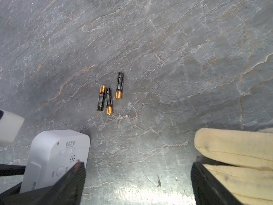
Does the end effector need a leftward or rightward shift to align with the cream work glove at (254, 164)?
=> Hmm, right.
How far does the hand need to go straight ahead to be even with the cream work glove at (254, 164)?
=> It's 1.4 in.
